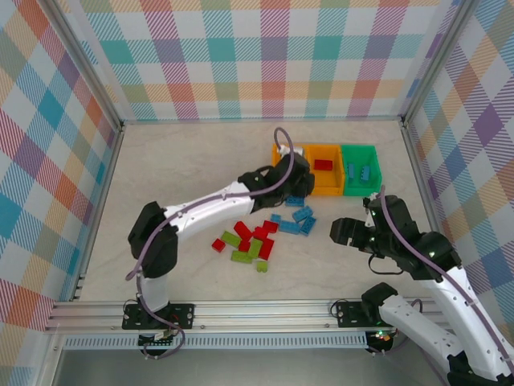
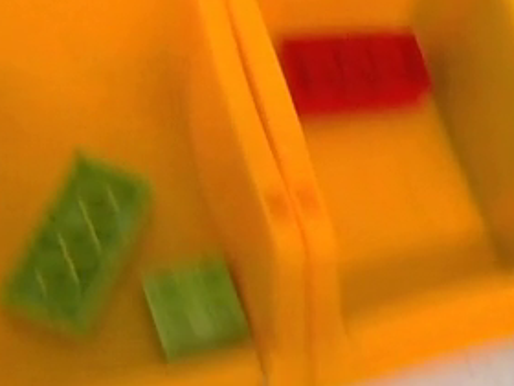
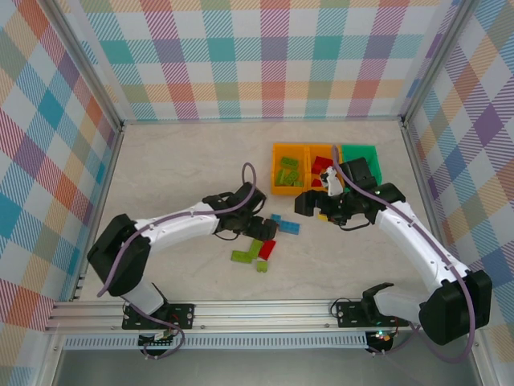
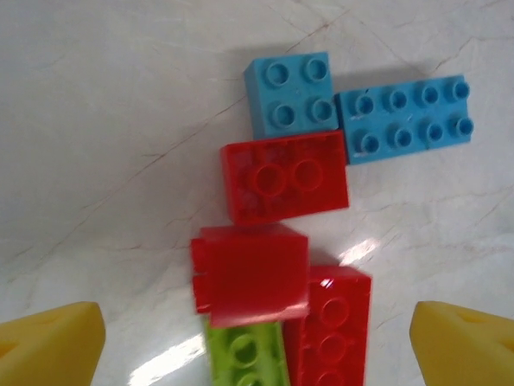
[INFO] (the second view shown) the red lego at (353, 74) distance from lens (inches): 12.4
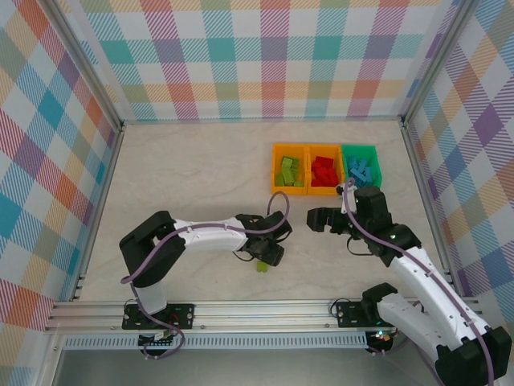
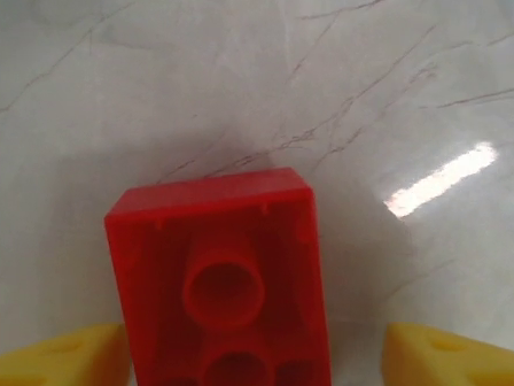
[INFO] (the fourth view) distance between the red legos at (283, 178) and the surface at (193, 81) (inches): 2.2
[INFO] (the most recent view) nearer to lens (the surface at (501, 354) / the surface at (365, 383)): surface at (501, 354)
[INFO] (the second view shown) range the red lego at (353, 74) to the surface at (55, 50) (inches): 4.9
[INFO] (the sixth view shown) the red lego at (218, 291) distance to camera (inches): 2.9
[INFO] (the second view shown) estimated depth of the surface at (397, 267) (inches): 11.9
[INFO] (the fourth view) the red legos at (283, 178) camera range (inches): 5.2
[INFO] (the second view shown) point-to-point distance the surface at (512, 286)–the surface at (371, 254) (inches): 2.5
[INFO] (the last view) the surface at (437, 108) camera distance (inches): 3.6
